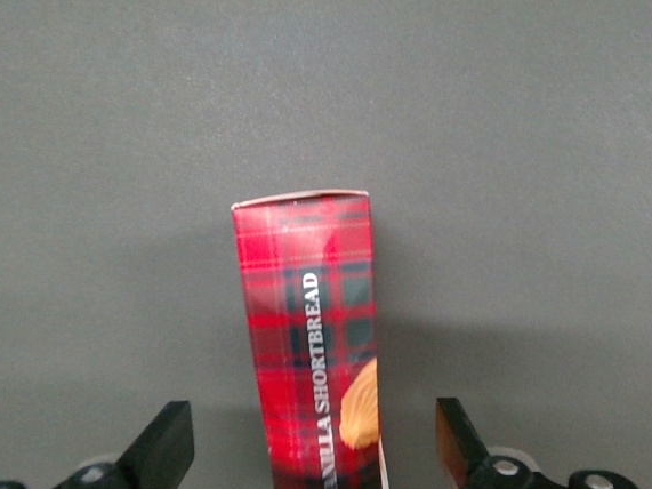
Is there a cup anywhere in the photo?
No, there is no cup in view.
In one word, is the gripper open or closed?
Open
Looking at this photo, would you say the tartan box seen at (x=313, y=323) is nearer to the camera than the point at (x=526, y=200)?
Yes
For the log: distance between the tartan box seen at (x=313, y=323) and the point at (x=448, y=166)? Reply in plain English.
It's about 5.2 inches.
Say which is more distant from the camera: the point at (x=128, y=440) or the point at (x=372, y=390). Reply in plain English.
The point at (x=128, y=440).
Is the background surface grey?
Yes, it's grey.
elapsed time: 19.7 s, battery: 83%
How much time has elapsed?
The elapsed time is 19.7 s.
